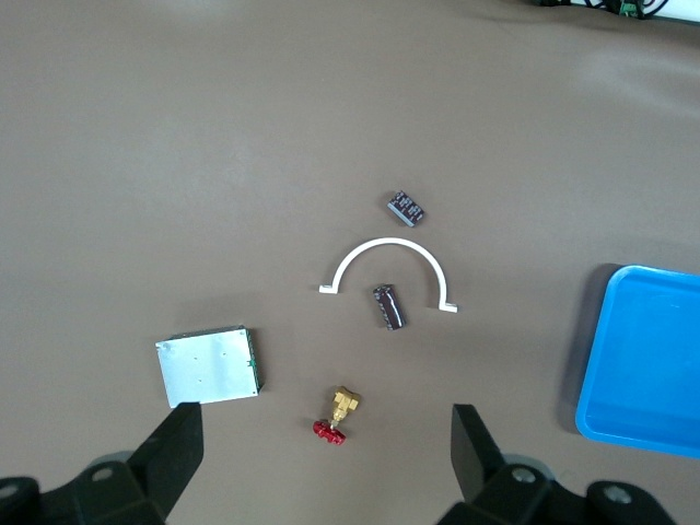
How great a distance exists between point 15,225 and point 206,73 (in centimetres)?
35.5

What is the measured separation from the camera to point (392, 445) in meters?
0.646

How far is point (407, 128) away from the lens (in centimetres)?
60.1

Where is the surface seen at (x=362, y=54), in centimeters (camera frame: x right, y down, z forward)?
(1.3, -29.9, 59.1)

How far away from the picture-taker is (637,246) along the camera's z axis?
618 mm

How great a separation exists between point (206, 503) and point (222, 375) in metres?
0.224

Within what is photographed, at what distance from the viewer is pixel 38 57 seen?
59.0 centimetres

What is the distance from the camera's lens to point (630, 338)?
0.628m

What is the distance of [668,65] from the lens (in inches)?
23.38

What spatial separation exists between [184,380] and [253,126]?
14.76 inches

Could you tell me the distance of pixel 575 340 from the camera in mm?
631

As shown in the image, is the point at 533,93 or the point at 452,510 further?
the point at 533,93

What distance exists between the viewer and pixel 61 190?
60.7cm

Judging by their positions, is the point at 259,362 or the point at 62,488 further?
the point at 259,362

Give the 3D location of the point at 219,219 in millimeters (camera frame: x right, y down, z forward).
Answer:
(-194, -69, 613)

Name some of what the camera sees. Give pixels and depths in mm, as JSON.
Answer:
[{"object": "red-handled valve", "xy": [336, 415], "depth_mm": 617}]

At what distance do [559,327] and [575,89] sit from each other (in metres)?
0.344
